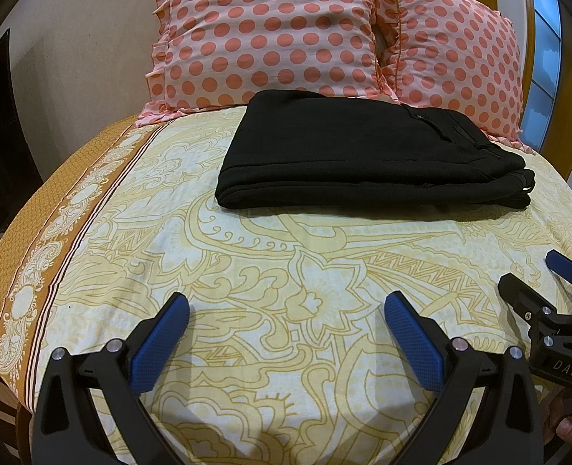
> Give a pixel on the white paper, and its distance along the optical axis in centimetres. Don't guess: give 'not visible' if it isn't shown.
not visible
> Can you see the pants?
yes
